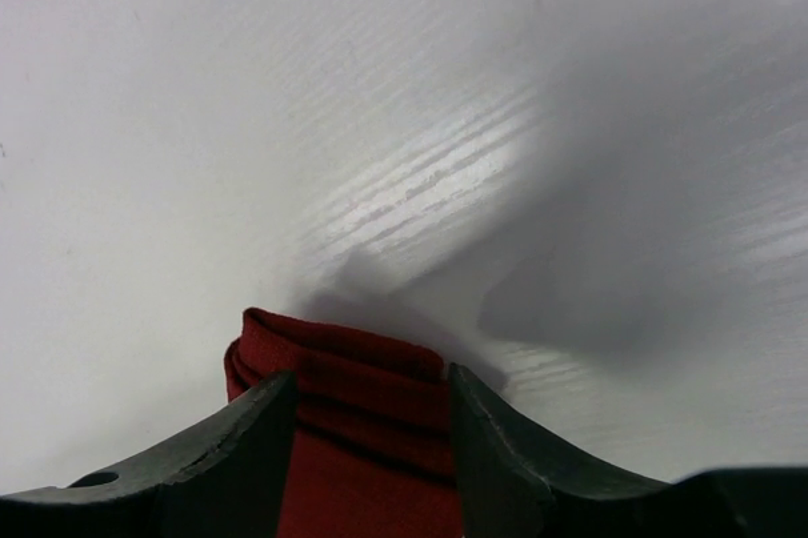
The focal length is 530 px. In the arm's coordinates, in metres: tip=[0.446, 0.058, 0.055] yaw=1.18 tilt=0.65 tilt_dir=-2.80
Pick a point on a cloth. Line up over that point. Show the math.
Cloth: pixel (370, 517)
Where the gripper would land: (389, 361)
Offset right in the picture ~ -0.003 m
Offset up in the picture ~ -0.055 m
Picture right, in the arm's axes = (cos(yaw), sin(yaw)) = (cos(1.18), sin(1.18)) = (0.381, 0.925)
Picture up, in the arm's axes = (-sin(yaw), cos(yaw)) = (-0.925, 0.381)
Move = offset right * picture right + offset up * picture up = -0.003 * (0.381, 0.925) + (-0.055) * (-0.925, 0.381) = (0.050, -0.024) m
Goal = tip + move = (0.446, 0.058) + (0.050, -0.024) = (0.496, 0.034) m
Distance to move = sqrt(0.050**2 + (-0.024)**2) = 0.055 m
Already lined up (within 0.02 m)? 0.055 >= 0.02, so no
